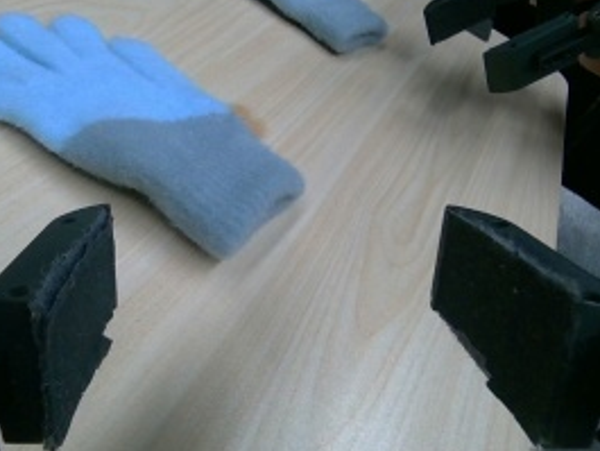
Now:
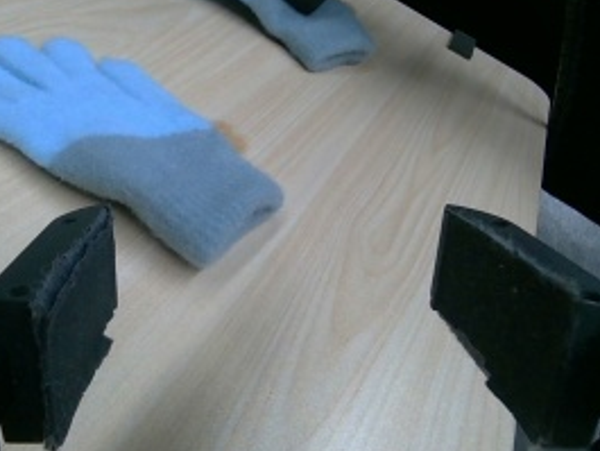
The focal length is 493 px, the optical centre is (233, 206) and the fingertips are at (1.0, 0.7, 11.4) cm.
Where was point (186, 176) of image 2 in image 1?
[205, 163]
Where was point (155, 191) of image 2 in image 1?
[173, 178]
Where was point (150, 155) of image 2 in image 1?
[166, 140]
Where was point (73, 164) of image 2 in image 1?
[86, 149]
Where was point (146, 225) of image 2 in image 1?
[163, 214]
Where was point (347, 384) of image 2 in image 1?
[373, 380]
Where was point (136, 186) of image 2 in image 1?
[154, 174]
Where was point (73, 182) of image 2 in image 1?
[87, 168]
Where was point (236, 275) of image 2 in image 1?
[257, 266]
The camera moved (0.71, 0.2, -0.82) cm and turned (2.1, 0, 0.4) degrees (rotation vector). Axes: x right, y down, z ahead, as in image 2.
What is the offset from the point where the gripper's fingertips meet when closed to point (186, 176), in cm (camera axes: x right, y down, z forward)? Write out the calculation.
Match in image 1: (205, 163)
Lens distortion: small
With the camera's turn undone = (205, 163) rotated by (-2.1, 0, -0.4) degrees = (205, 181)
Disparity in x = 205 - 186 = 19 px
Pixels from centre = 205 - 233 = -28 px
Depth = (focal length * move right - pixels from centre * move ahead) / disparity = (493 * 0.71 - (-28) * (-0.82)) / 19 = (350.03 - 22.96) / 19 = 327.07 / 19 = 17.2 cm
Right of the camera = (x - centre x) * depth / focal length = (186 - 233) * 17.2 / 493 = -1.6 cm
Down from the camera = (y - centre y) * depth / focal length = (176 - 206) * 17.2 / 493 = -1.0 cm
From the fingertips = (right, down, depth) - fingertips = (-1.6, -1.0, 17.2) - (1.0, 0.7, 11.4) = (-2.6, -1.7, 5.8) cm
If I closed now, would that point be between the fingertips? no
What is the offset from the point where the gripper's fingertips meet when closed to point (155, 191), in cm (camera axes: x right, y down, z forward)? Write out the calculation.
Match in image 1: (173, 178)
Lens distortion: small
With the camera's turn undone = (173, 178) rotated by (-2.1, 0, -0.4) degrees = (173, 197)
Disparity in x = 173 - 155 = 18 px
Pixels from centre = 173 - 233 = -60 px
Depth = (focal length * move right - pixels from centre * move ahead) / disparity = (493 * 0.71 - (-60) * (-0.82)) / 18 = (350.03 - 49.2) / 18 = 300.83 / 18 = 16.7 cm
Right of the camera = (x - centre x) * depth / focal length = (155 - 233) * 16.7 / 493 = -2.6 cm
Down from the camera = (y - centre y) * depth / focal length = (191 - 206) * 16.7 / 493 = -0.5 cm
From the fingertips = (right, down, depth) - fingertips = (-2.6, -0.5, 16.7) - (1.0, 0.7, 11.4) = (-3.6, -1.2, 5.3) cm
If I closed now, would that point be between the fingertips? no
